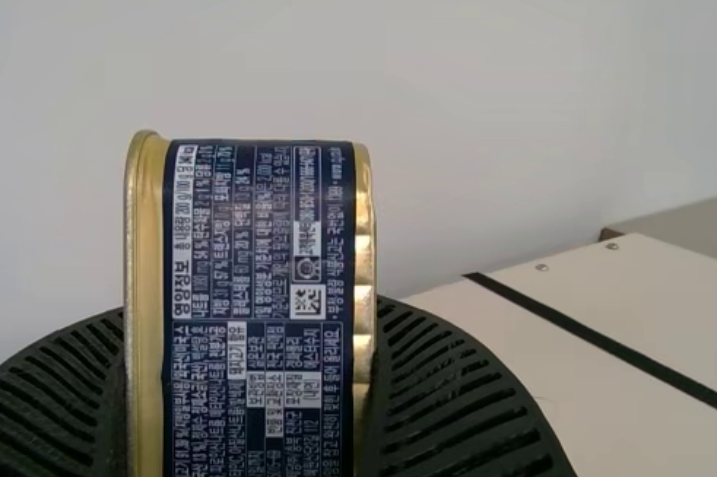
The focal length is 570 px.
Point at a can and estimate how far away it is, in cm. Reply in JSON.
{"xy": [251, 235], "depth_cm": 10.3}
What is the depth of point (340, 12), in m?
0.50
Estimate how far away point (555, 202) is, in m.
0.75
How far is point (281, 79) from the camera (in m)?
0.50
